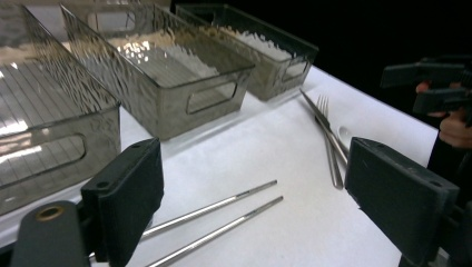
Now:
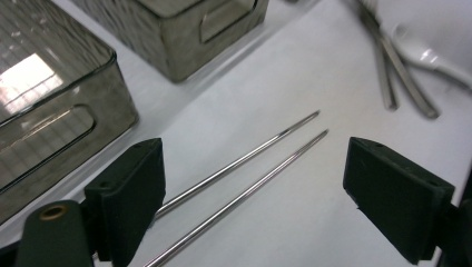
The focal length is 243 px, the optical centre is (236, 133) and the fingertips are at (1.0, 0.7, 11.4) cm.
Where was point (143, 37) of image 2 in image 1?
[141, 101]
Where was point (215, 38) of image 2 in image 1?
[198, 112]
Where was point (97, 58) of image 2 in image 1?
[102, 108]
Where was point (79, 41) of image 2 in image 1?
[92, 95]
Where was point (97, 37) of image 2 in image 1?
[108, 91]
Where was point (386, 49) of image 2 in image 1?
[335, 142]
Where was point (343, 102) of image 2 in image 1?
[297, 177]
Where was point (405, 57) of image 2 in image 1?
[346, 149]
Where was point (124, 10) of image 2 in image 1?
[132, 80]
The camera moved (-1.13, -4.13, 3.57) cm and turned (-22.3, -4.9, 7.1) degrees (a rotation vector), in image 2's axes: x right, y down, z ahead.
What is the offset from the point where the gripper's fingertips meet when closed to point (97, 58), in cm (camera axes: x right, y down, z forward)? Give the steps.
In image 1: (102, 108)
Lens distortion: small
Without the rotation = (102, 108) rotated by (22.3, 4.9, -7.1) degrees = (107, 25)
Shift in y = 25 − 58 = -33 px
Pixels from centre = 25 − 133 = -108 px
Depth = (focal length × move down − pixels from centre × move ahead) / shift = (243 × (-4.13) − (-108) × 3.57) / (-33) = (-1003.59 − (-385.56)) / (-33) = -618.03 / (-33) = 18.7 cm
Right of the camera = (x − centre x) × depth / focal length = (97 − 236) × 18.7 / 243 = -10.7 cm
Down from the camera = (y − centre y) × depth / focal length = (58 − 133) × 18.7 / 243 = -5.8 cm
From the fingertips = (right, down, depth) − fingertips = (-10.7, -5.8, 18.7) − (1.0, 0.7, 11.4) = (-11.7, -6.5, 7.3) cm
If I closed now, would that point be between the fingertips? no
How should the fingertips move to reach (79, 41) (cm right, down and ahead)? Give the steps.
In image 1: (92, 95)
Lens distortion: small
Without the rotation = (92, 95) rotated by (22.3, 4.9, -7.1) degrees = (92, 11)
Shift in y = 11 − 41 = -30 px
Pixels from centre = 11 − 133 = -122 px
Depth = (focal length × move down − pixels from centre × move ahead) / shift = (243 × (-4.13) − (-122) × 3.57) / (-30) = (-1003.59 − (-435.54)) / (-30) = -568.05 / (-30) = 18.9 cm
Right of the camera ≈ -12.4 cm
Down from the camera ≈ -7.2 cm
From the fingertips = (right, down, depth) − fingertips = (-12.4, -7.2, 18.9) − (1.0, 0.7, 11.4) = (-13.4, -7.9, 7.5) cm
If I closed now, would that point be between the fingertips? no
